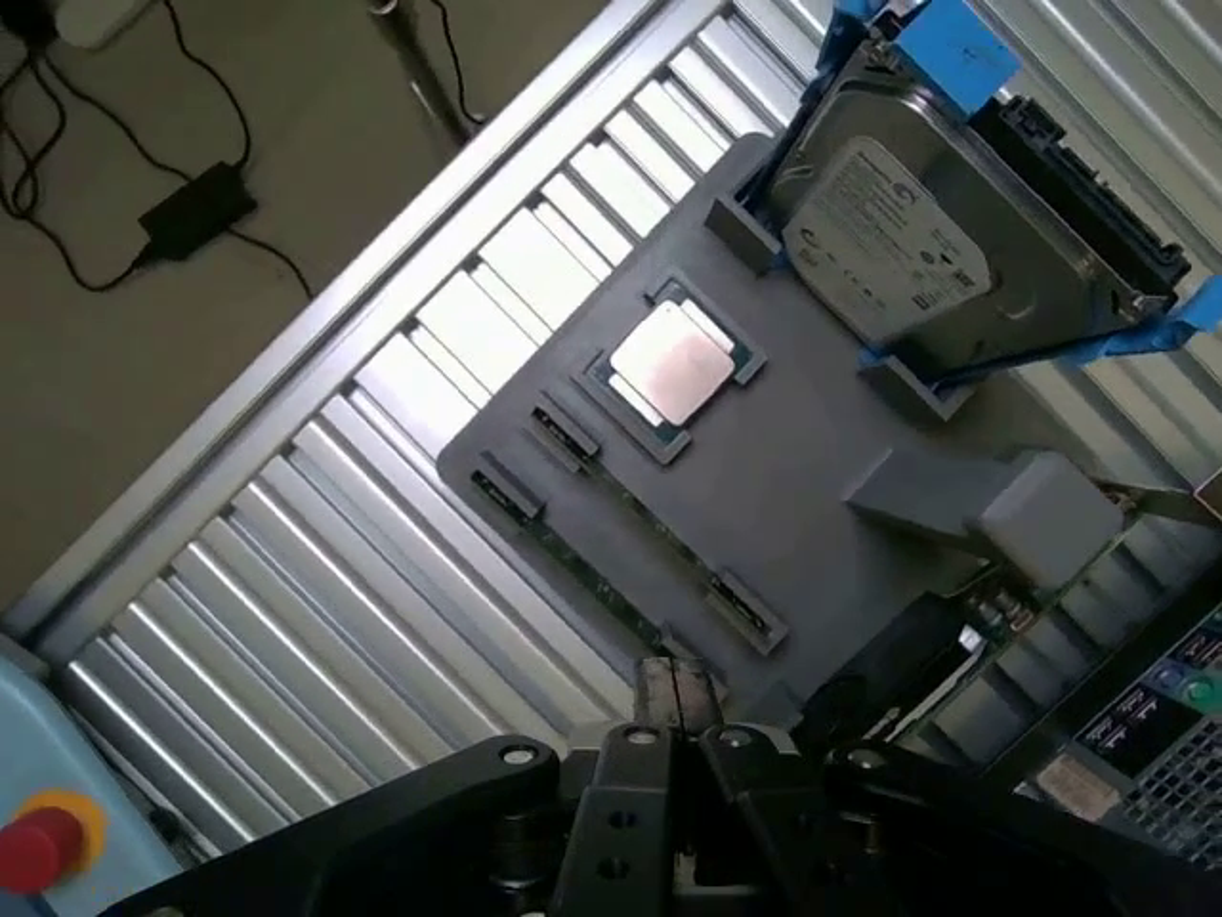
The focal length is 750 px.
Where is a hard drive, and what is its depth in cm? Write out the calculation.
Pixel: (965, 243)
Edge pixels: (823, 95), (1069, 340)
Apparent span = √((1069 − 823)² + (340 − 95)²) = 347 px
Real span ≈ 9.8 cm
Distance from the camera = focal length × real span / apparent span = 750 × 9.8 / 347 = 21.2 cm
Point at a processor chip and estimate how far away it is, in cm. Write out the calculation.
Pixel: (673, 362)
Edge pixels: (636, 328), (707, 399)
Apparent span = √((707 − 636)² + (399 − 328)²) = 100 px
Real span ≈ 4.2 cm
Distance from the camera = focal length × real span / apparent span = 750 × 4.2 / 100 = 31.5 cm
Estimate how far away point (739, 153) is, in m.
0.327
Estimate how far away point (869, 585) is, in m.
0.330
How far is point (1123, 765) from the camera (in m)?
0.291
